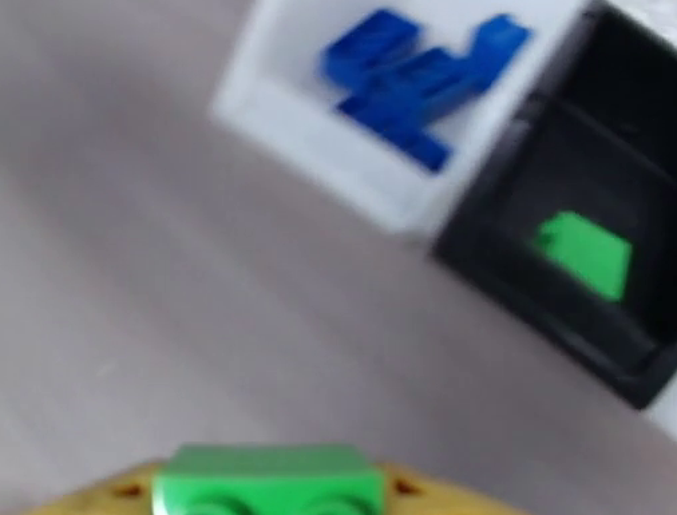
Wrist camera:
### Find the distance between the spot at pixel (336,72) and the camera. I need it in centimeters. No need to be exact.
29 centimeters

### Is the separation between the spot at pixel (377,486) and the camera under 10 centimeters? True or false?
True

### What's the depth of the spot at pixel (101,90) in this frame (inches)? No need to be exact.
12 inches

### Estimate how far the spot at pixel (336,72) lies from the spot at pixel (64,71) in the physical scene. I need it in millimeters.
167 millimeters

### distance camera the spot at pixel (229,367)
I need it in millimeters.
224 millimeters

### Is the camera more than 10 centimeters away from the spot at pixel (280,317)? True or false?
True

